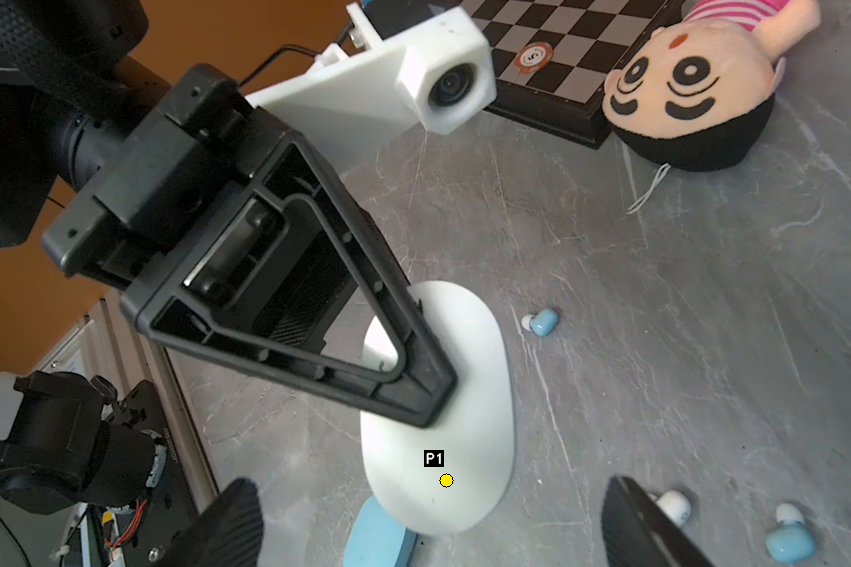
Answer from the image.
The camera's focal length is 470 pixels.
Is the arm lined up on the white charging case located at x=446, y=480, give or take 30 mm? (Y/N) Y
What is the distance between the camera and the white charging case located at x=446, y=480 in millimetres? 115
